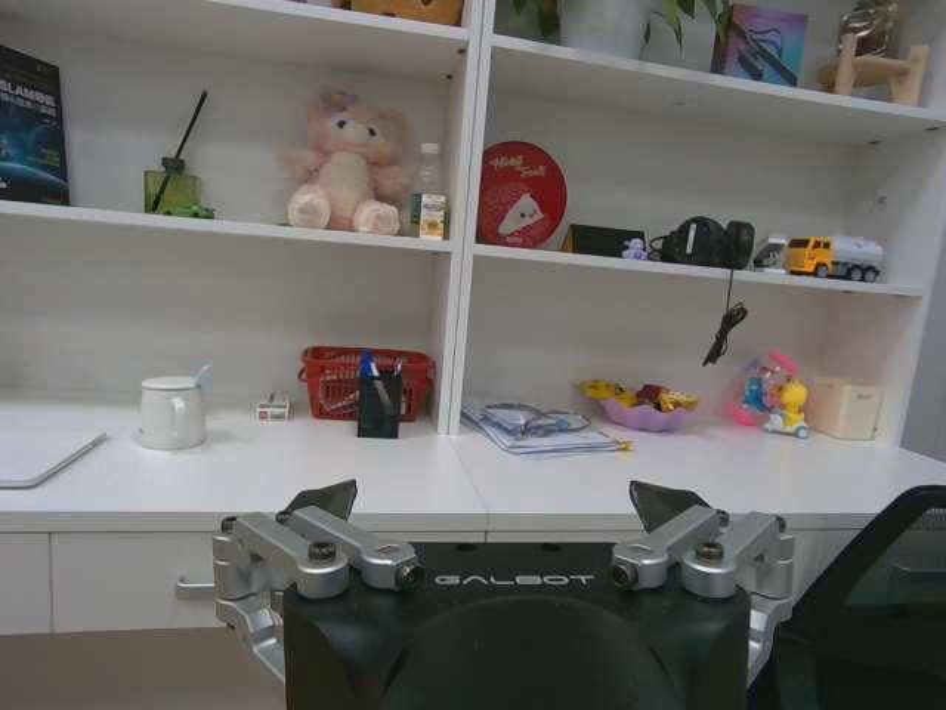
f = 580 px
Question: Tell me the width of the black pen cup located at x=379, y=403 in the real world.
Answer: 7 cm

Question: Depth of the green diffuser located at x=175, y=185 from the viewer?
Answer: 108 cm

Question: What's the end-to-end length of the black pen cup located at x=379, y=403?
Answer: 12 cm

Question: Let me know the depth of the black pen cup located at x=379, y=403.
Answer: 99 cm

